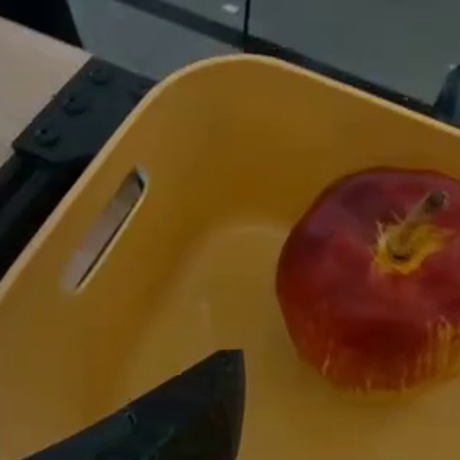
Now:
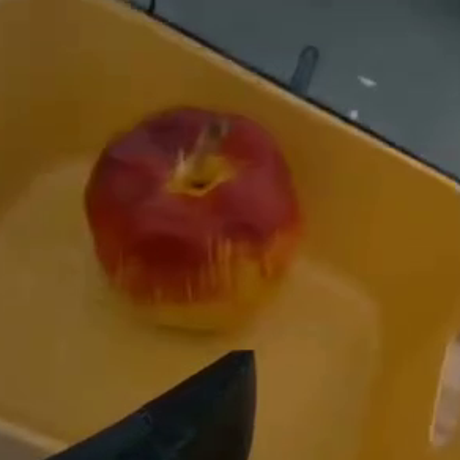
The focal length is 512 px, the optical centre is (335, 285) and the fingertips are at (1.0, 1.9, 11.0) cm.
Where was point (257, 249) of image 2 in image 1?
out of view
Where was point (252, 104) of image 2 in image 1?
[440, 151]
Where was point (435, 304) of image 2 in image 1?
out of view
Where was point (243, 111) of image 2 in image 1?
[431, 162]
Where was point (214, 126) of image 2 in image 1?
[431, 200]
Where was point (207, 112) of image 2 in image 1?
[398, 172]
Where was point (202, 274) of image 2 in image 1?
[419, 360]
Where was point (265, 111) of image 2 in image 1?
[451, 159]
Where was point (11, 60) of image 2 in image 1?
[185, 138]
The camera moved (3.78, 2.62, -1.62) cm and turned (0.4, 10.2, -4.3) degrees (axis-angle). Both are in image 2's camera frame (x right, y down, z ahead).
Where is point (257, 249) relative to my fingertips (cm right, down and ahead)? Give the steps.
Same point in image 1: out of view, so can't triangulate
Estimated depth ≈ 16.3 cm
Right of the camera = (x - centre x) · depth / focal length = (257 - 335) · 16.3 / 512 = -2.5 cm
Down from the camera = (y - centre y) · depth / focal length = (249 - 285) · 16.3 / 512 = -1.1 cm
Offset = (right, down, depth) - fingertips = (-2.5, -1.1, 16.3) - (1.0, 1.9, 11.0) = (-3.5, -3.0, 5.3) cm
Would closing now pinch that exact spot? no
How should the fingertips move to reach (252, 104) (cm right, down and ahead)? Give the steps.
Same point in image 1: (440, 151)
Lens distortion: small
Corrected for the turn = (440, 151) rotated by (-0.4, -10.2, 4.3) degrees = (357, 162)
Parallax in x = 357 - 252 = 105 px
Pixels from centre = 357 - 335 = 22 px
Depth = (focal length · move right - pixels from centre · move ahead) / parallax = (512 · 3.78 - 22 · (-1.62)) / 105 = (1935.36 - (-35.64)) / 105 = 1971 / 105 = 18.8 cm
Right of the camera = (x - centre x) · depth / focal length = (252 - 335) · 18.8 / 512 = -3.0 cm
Down from the camera = (y - centre y) · depth / focal length = (104 - 285) · 18.8 / 512 = -6.6 cm
Offset = (right, down, depth) - fingertips = (-3.0, -6.6, 18.8) - (1.0, 1.9, 11.0) = (-4.0, -8.5, 7.8) cm
Would closing now pinch that exact spot? no
